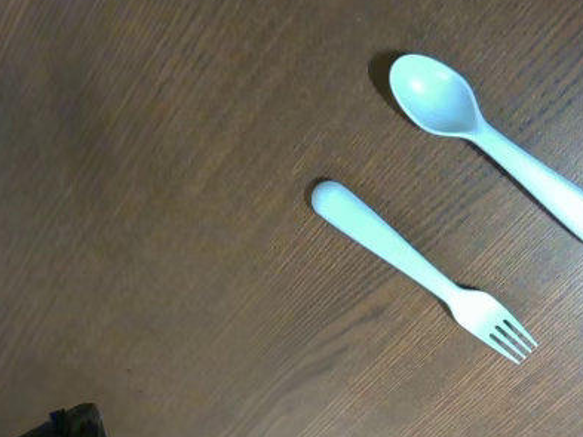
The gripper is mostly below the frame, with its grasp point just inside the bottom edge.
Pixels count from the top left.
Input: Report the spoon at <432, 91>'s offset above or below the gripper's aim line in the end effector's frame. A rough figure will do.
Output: For the arm to point straight at the spoon at <432, 91>, its up/down shift in the gripper's frame is 4cm up.
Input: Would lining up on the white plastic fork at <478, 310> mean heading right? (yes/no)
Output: Yes
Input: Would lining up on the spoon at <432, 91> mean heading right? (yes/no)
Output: Yes
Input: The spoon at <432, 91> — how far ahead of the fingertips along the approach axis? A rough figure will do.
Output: The approach-axis offset between the TCP and the spoon at <432, 91> is 20cm.
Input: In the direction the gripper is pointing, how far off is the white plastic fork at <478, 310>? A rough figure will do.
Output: In the gripper's forward direction, the gap from the tips to the white plastic fork at <478, 310> measures 18cm.
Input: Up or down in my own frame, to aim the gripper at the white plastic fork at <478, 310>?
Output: For pointing at the white plastic fork at <478, 310>, the required vertical shift in the tool frame is down.
